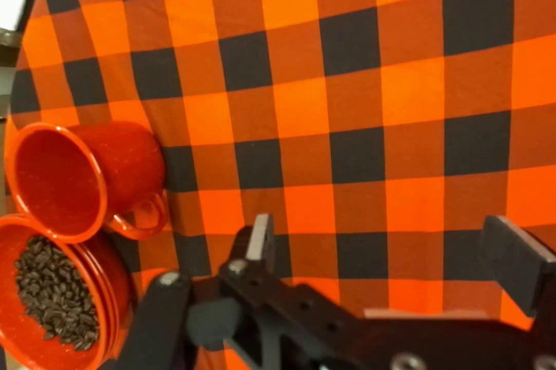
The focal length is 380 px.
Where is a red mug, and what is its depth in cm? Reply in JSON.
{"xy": [69, 188], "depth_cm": 33.0}
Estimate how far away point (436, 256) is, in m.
0.284
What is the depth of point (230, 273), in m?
0.112
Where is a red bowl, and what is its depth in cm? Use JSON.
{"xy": [3, 237], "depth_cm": 36.2}
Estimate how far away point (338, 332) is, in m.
0.084
